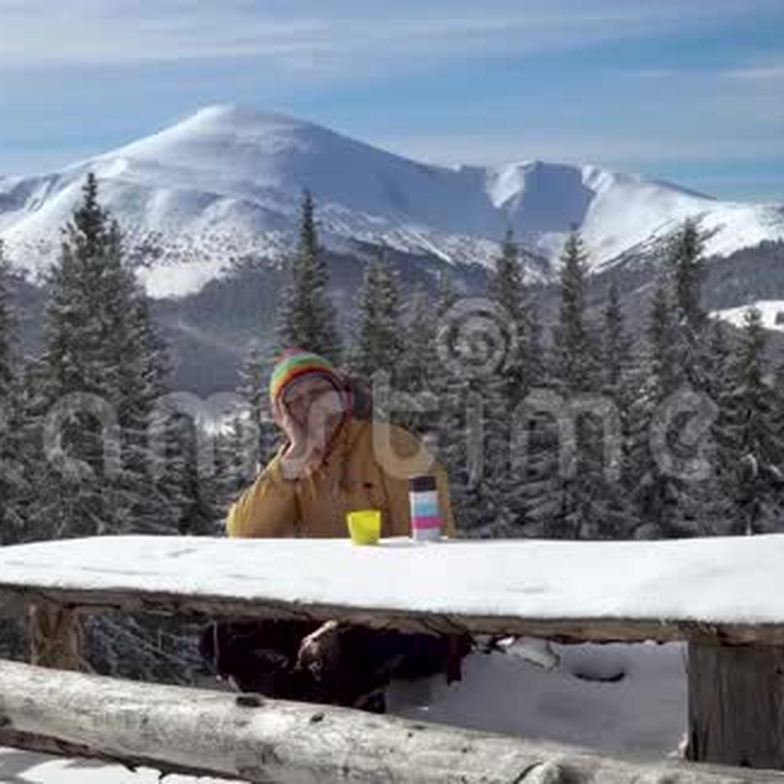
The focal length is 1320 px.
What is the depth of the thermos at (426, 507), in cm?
616.0
